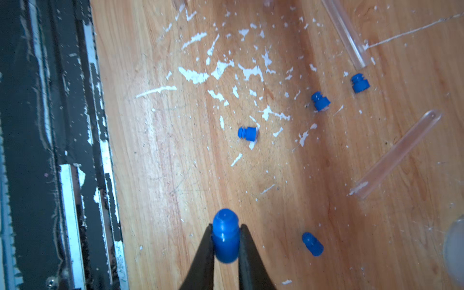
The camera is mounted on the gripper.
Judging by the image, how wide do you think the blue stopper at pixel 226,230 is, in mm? ~14 mm
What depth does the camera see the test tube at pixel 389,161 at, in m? ~0.21 m
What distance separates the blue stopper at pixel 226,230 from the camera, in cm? ~8 cm
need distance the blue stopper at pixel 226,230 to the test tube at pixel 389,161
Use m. ~0.24 m
